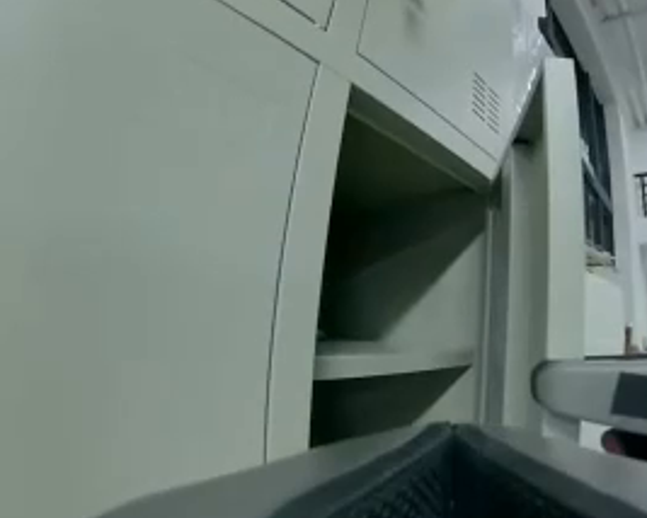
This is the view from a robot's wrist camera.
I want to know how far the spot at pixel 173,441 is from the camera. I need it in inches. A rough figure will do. ~7 in
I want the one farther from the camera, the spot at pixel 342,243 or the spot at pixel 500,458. the spot at pixel 342,243
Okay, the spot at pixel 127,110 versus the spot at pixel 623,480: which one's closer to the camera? the spot at pixel 623,480
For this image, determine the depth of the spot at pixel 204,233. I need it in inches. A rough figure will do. ~8 in
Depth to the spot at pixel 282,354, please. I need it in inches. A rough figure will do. ~9 in
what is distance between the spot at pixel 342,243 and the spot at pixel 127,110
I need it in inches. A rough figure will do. ~21 in
